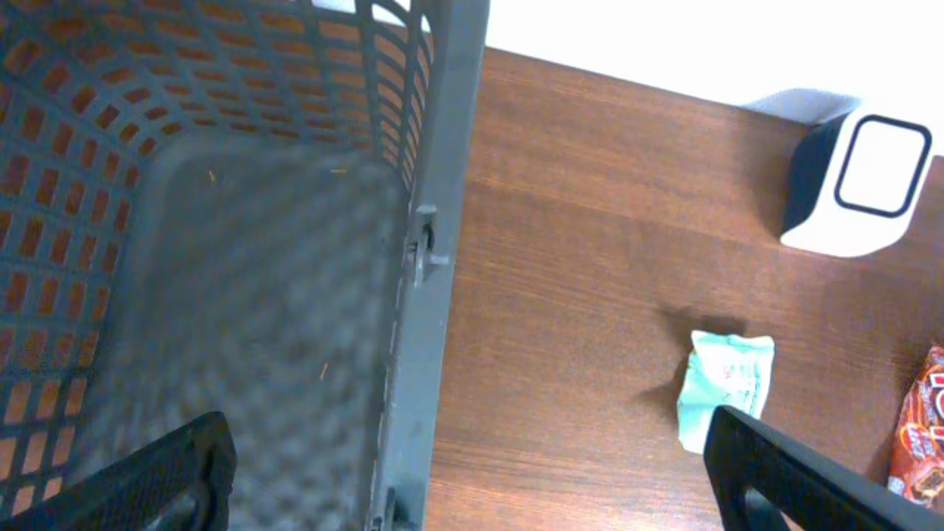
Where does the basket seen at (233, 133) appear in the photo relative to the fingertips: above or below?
The basket seen at (233, 133) appears above the fingertips in the photo.
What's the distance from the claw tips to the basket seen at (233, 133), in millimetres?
Estimated at 435 millimetres.
